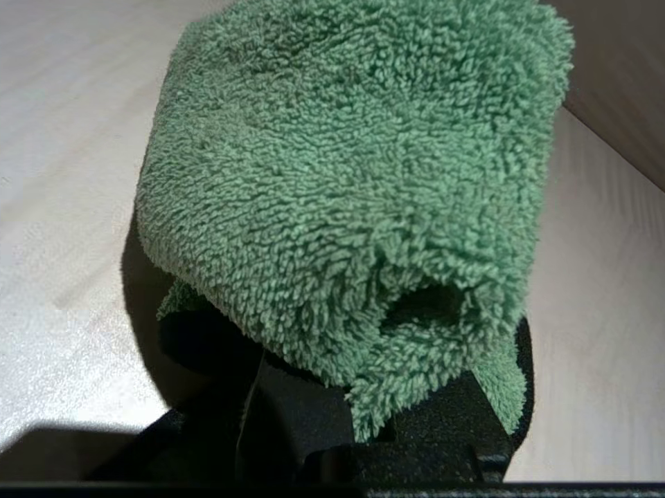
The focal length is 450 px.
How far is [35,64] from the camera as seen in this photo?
157mm

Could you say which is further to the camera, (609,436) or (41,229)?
(609,436)

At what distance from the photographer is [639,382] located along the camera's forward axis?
224mm

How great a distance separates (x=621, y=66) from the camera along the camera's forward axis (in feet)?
0.930

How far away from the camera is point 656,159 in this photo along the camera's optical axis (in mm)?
308

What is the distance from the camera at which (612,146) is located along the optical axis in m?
0.316

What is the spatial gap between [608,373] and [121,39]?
266mm

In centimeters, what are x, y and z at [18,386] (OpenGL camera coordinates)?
(-8.2, -3.6, -11.1)

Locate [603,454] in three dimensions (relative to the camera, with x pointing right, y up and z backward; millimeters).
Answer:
(114, -87, -191)

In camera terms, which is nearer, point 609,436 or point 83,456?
point 83,456

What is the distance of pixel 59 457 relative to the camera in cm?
10.9

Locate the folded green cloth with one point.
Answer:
(353, 187)

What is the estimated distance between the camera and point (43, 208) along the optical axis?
13.5 centimetres

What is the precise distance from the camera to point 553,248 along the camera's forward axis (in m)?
0.244

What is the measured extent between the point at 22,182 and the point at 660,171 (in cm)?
36.6

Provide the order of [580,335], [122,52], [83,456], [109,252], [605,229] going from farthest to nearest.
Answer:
1. [605,229]
2. [580,335]
3. [122,52]
4. [109,252]
5. [83,456]

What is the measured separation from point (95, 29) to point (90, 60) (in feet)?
0.062

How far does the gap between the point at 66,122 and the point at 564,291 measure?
0.235 metres
